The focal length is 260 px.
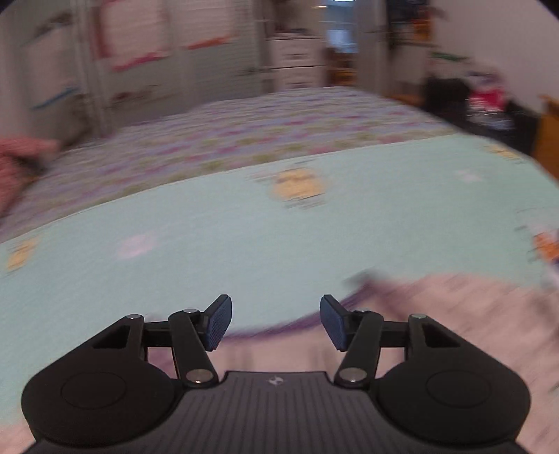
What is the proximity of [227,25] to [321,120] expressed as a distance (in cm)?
144.9

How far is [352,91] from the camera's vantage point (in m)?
1.002

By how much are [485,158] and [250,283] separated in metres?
0.604

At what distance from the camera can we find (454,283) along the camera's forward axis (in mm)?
214

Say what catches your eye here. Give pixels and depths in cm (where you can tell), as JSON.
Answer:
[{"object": "mint-green quilt", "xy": [244, 244], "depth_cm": 30.9}, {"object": "pale pink garment", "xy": [436, 314]}, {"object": "floral sheet", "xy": [262, 129], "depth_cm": 64.2}]

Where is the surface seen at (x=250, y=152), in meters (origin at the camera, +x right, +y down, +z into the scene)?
(-0.052, -0.181, 0.527)

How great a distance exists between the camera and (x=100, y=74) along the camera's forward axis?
126.9 centimetres

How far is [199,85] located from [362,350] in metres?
1.993

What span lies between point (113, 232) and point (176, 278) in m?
0.178

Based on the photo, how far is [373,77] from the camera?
6.310 feet

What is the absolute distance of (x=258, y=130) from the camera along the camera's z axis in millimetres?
639

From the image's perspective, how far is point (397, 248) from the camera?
27.8 centimetres

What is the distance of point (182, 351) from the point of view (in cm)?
7.1

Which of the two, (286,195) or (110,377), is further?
(286,195)

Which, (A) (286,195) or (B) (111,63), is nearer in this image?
(A) (286,195)

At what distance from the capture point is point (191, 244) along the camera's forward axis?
318 millimetres

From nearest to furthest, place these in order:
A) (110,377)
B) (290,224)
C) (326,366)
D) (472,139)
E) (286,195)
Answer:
(110,377)
(326,366)
(290,224)
(286,195)
(472,139)

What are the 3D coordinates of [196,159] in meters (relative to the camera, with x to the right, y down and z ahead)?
(-0.173, -0.171, 0.535)
